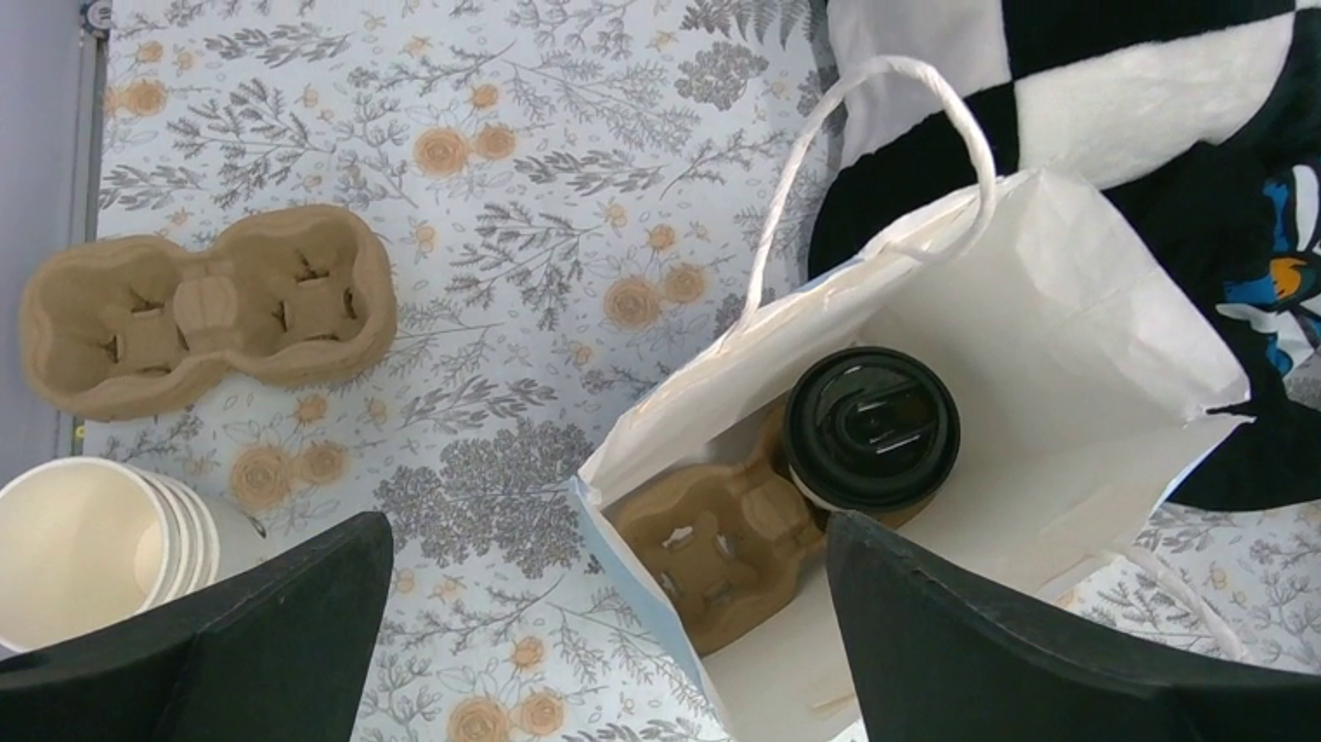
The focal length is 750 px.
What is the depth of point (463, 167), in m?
0.547
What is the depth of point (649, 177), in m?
0.553
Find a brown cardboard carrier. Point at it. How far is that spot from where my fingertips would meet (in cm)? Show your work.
Where the fingertips would meet: pixel (613, 518), depth ≈ 14.9 cm
Brown cardboard carrier: pixel (148, 316), depth ≈ 48.2 cm
Forward = object depth - fingertip depth = 48.2 - 14.9 = 33.3 cm
Right of the fingertips ≈ -30.8 cm
Down from the fingertips ≈ -8.9 cm
Total distance = √(forward² + right² + down²) = √(33.3² + (-30.8)² + (-8.9)²) = 46.2 cm
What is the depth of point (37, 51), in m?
0.541
